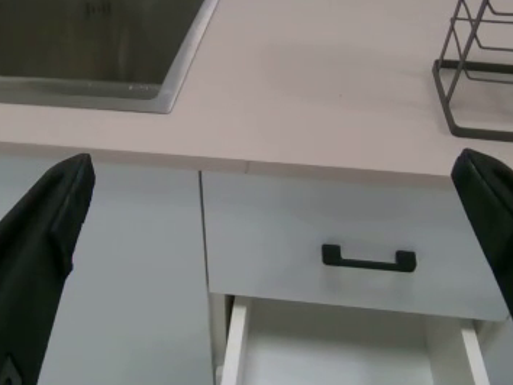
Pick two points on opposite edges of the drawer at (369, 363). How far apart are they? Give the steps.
True size ≈ 32.2 cm
Opposite edges: (225, 363), (483, 363)
Apparent size = 483 - 225 = 258 px
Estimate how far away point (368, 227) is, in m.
0.504
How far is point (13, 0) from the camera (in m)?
0.826
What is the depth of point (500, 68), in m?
0.571
